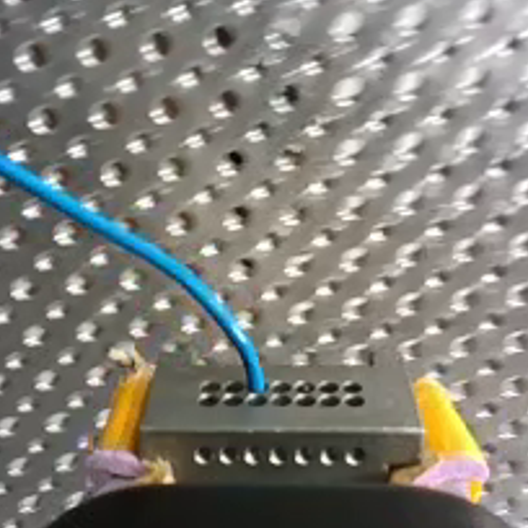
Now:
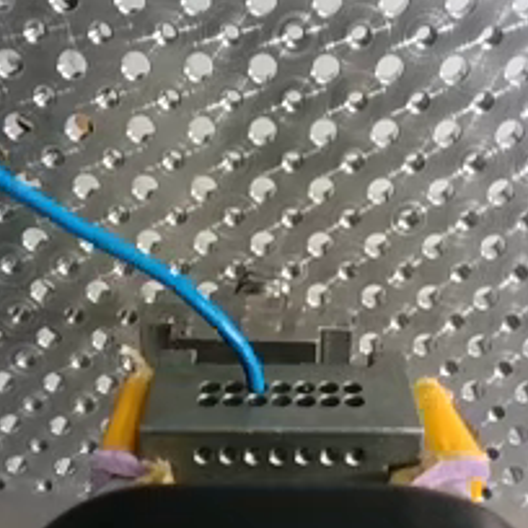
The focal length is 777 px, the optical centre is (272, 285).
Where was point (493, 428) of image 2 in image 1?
out of view
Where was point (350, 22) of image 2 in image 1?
out of view
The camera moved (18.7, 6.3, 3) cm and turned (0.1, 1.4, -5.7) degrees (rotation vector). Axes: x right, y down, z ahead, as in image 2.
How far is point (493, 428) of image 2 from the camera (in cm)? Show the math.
Same point in image 1: out of view, so can't triangulate
Depth ~ 30.5 cm
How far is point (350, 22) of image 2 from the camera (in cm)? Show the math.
Same point in image 1: out of view, so can't triangulate
Depth ~ 24.0 cm
